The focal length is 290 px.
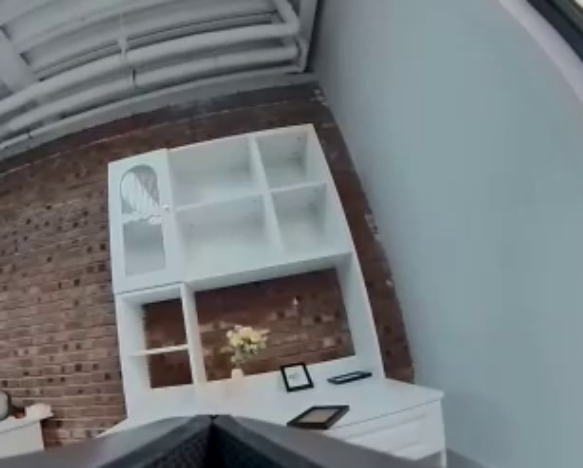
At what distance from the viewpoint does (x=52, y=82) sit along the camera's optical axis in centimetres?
118.0

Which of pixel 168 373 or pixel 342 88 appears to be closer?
pixel 168 373

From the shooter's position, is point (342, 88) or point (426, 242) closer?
point (426, 242)

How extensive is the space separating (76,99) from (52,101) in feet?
0.672

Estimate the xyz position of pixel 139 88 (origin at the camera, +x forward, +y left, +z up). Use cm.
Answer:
(153.0, 87.5, 92.7)

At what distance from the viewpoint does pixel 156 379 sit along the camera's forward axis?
112.6 centimetres

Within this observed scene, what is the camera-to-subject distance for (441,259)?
1.112 metres

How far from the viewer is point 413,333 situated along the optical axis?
134.6cm

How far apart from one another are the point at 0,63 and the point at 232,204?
1695 mm

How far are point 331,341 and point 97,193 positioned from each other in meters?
1.522

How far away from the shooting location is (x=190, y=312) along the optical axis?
1054 mm

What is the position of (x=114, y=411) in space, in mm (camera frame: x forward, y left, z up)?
(1039, 814, -854)

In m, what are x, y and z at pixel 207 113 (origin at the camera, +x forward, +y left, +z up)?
(1.724, 0.495, 0.775)

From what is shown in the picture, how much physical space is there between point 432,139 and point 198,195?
1057 mm

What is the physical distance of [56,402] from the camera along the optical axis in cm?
98.6

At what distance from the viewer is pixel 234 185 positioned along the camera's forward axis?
1457mm

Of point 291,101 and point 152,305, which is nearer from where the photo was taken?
point 152,305

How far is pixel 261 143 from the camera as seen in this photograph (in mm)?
1365

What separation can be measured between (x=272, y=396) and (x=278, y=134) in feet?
3.729

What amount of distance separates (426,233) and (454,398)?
26.65 inches

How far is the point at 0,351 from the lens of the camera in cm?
100.3
